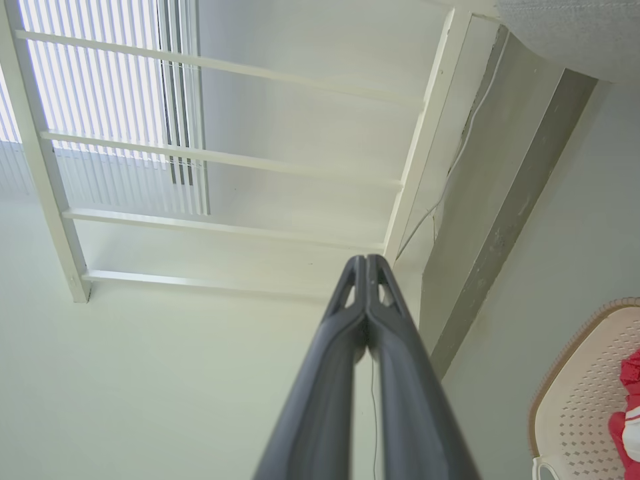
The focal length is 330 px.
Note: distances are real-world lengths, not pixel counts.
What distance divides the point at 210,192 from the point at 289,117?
328 millimetres

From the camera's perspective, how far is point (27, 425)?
88.8cm

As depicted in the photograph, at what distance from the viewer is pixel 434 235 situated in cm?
101.0

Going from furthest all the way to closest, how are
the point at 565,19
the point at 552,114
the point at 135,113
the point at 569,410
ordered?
the point at 135,113, the point at 552,114, the point at 569,410, the point at 565,19

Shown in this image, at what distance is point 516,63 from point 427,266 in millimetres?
601

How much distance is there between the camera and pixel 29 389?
3.000 feet

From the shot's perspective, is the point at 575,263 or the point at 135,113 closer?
the point at 575,263

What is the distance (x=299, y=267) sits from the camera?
1.047 meters

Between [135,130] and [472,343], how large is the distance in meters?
1.011

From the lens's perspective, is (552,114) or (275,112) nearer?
(552,114)

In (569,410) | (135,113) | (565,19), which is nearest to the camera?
(565,19)

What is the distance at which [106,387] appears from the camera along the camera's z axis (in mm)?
930

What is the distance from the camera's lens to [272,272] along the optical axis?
103.5 cm

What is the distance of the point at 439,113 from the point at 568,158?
27.1 centimetres

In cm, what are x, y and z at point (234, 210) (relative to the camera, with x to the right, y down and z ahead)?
(-26.2, -9.3, 105.1)

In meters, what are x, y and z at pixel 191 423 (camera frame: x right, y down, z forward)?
(-0.348, 0.500, 0.920)

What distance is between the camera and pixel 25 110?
2.297ft

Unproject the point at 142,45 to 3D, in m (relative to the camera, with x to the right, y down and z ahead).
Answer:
(-0.372, -0.411, 0.710)

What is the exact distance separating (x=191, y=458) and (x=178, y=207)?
2.296 feet

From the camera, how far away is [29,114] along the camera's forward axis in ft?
2.307

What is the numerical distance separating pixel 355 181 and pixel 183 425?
0.801 m

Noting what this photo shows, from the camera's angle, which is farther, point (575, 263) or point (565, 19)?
point (575, 263)

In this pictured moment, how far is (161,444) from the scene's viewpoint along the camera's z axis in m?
0.900
